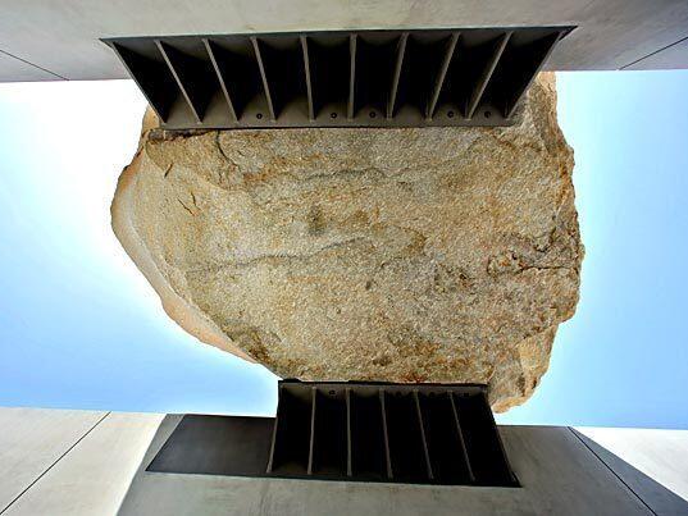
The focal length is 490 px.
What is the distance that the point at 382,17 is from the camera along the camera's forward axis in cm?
248

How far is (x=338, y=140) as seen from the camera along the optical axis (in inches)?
140

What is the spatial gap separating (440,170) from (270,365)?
2.13 metres

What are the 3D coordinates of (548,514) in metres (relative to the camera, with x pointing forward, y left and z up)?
(3.08, -1.29, -1.61)

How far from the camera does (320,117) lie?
11.3ft

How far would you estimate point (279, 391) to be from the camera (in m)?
4.03

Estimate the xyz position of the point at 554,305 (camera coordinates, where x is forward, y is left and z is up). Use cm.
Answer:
(401, -172, -39)

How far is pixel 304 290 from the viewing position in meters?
3.93

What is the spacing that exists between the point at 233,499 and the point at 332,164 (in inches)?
94.1

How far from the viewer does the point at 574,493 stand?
126 inches

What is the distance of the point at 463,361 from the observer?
161 inches

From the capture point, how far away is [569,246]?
3.85 meters

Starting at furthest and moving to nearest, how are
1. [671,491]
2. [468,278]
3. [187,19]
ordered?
1. [468,278]
2. [671,491]
3. [187,19]

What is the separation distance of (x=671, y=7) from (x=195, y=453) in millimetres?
3940

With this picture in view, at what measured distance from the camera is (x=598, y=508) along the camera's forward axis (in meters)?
3.08

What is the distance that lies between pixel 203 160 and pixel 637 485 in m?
3.71

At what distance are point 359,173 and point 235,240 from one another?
3.58ft

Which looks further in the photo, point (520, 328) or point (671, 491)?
point (520, 328)

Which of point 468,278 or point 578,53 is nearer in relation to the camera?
point 578,53

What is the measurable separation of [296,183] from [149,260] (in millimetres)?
1551

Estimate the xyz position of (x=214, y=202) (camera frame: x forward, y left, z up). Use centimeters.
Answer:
(372, 98, 42)

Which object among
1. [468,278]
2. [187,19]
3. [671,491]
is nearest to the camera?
[187,19]
